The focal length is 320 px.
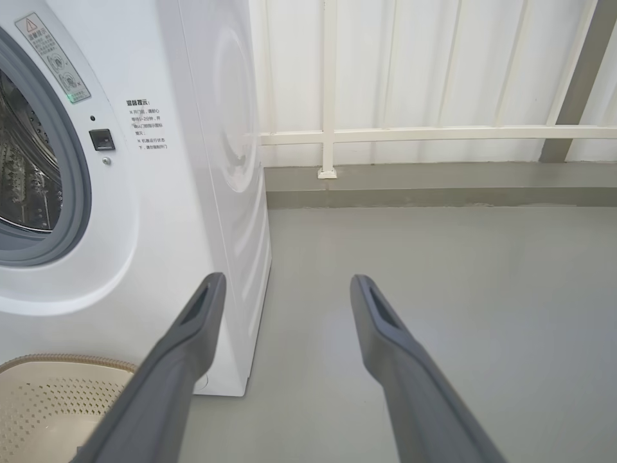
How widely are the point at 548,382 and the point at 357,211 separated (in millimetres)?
695

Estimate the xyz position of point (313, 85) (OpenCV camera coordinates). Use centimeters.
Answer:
(1.5, -49.0, 107.7)

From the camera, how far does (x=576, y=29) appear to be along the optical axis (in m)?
1.004

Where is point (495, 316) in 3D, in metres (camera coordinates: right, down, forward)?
(0.394, 0.180, 0.711)

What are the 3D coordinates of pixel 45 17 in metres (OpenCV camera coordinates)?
(-0.226, -0.185, 0.244)

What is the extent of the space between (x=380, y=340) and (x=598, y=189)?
1382mm

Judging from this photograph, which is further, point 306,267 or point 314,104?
point 314,104

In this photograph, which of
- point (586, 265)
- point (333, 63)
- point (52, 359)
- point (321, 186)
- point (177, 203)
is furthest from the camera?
point (321, 186)

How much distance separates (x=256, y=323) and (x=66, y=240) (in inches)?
14.49

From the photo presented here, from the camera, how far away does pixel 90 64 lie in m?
0.256

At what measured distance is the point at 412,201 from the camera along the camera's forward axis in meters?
1.137

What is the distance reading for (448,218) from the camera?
1080mm

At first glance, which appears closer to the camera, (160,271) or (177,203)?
(177,203)

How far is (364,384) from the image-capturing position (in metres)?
0.571

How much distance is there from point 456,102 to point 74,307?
122.1 cm

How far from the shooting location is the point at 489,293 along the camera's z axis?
772 millimetres

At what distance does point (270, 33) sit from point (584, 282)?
1.090 m

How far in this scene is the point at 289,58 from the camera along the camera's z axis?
3.394 ft

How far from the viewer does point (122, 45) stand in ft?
0.814

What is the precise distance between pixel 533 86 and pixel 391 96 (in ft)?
1.498

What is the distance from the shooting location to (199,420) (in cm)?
51.0

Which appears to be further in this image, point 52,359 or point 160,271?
point 52,359

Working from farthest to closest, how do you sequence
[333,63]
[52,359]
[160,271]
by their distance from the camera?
[333,63], [52,359], [160,271]
